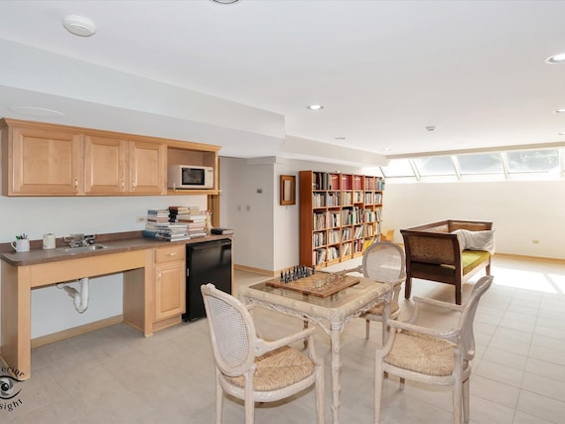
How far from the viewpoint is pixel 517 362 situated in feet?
9.47

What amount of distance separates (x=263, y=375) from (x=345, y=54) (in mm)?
2054

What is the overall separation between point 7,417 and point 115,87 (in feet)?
7.59

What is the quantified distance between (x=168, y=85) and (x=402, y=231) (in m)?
3.49

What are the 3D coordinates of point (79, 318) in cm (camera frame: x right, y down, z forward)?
(-206, 108, 350)

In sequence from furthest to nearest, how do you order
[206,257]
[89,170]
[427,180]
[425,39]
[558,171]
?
[427,180], [558,171], [206,257], [89,170], [425,39]

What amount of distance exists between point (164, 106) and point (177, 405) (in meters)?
2.25

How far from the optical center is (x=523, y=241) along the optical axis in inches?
287

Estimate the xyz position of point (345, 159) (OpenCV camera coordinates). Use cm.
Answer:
(119, -100, 649)

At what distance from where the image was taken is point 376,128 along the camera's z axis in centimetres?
472

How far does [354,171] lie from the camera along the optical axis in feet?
26.2

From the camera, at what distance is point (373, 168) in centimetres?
889

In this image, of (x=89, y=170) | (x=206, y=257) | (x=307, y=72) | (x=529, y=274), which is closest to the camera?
(x=307, y=72)

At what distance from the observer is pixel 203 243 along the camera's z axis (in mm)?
3841

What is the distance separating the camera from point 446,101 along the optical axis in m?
3.41

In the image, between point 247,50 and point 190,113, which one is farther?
point 190,113

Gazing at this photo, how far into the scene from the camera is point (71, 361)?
2913 mm

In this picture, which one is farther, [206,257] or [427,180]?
[427,180]

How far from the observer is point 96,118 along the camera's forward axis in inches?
110

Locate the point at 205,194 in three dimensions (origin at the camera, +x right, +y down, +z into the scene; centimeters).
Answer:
(-97, -22, 430)

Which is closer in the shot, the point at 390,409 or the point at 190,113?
the point at 390,409

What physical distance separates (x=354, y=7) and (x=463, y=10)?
1.84 feet

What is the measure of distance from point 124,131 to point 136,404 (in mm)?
2343
